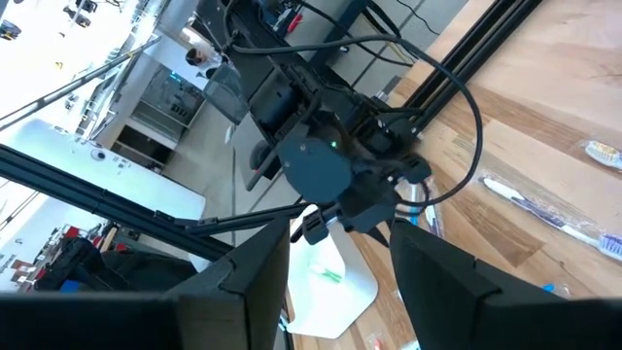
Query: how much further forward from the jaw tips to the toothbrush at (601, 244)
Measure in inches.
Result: 6.1 in
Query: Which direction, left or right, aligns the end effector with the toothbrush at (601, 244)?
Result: right
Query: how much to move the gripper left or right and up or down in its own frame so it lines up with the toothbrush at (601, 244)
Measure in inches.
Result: 10.2 in to the right, then 4.1 in down
